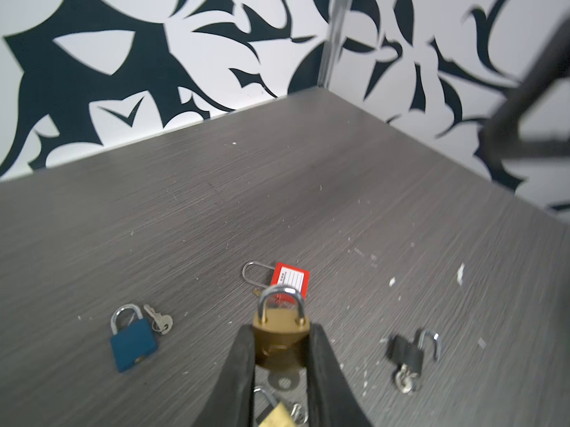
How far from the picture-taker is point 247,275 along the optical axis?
327 mm

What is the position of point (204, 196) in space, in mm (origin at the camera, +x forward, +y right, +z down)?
(409, -139, -28)

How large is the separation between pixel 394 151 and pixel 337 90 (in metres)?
0.359

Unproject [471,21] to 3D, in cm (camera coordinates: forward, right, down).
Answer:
(49.0, 38.6, -37.4)

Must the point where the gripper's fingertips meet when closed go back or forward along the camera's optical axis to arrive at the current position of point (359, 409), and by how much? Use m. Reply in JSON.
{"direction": "back", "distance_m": 0.036}

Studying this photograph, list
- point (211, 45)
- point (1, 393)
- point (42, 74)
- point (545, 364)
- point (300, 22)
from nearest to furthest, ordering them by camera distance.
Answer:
1. point (1, 393)
2. point (545, 364)
3. point (42, 74)
4. point (211, 45)
5. point (300, 22)

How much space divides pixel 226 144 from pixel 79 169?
0.882 feet

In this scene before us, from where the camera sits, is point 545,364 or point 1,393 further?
point 545,364

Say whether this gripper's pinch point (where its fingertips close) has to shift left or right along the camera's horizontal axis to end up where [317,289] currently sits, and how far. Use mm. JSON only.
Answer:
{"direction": "right", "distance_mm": 46}

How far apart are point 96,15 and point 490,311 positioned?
727 mm

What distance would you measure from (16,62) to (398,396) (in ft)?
2.179

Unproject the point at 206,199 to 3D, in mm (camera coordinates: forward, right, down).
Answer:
(405, -135, -23)

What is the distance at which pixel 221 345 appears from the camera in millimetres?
271

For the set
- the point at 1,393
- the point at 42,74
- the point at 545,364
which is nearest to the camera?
the point at 1,393

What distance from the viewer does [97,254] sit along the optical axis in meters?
0.322

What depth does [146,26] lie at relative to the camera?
42.3 centimetres

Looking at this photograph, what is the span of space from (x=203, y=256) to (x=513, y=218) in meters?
0.556

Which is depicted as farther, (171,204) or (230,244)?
(171,204)

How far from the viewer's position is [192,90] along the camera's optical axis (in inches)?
21.45

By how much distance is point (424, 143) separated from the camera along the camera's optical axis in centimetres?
59.8

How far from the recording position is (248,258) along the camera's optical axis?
1.129 ft

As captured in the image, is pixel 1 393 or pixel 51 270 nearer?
pixel 1 393

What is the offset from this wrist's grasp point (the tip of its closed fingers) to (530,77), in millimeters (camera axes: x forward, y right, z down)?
(0, 102, -98)

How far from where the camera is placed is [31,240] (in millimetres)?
324

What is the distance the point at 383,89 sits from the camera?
68.5cm

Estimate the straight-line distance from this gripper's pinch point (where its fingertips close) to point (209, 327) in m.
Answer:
0.218

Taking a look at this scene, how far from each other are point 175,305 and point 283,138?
15.46 inches
